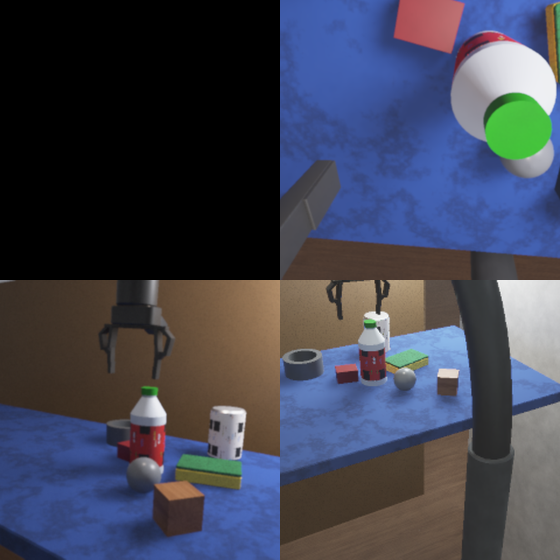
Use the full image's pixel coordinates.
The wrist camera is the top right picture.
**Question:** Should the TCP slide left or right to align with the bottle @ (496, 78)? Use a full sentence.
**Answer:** To reach the bottle @ (496, 78), the hand has to go right.

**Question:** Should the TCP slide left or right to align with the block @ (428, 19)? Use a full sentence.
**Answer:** To reach the block @ (428, 19), the hand has to go left.

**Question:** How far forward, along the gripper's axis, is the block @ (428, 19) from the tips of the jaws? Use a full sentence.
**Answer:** The forward offset of the block @ (428, 19) from the gripper's fingertips along the approach axis is 15.0 cm.

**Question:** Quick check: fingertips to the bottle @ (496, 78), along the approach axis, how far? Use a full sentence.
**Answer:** Ignoring sideways offset, the bottle @ (496, 78) is ahead of the fingertips along the gripper's axis by 4.7 cm.

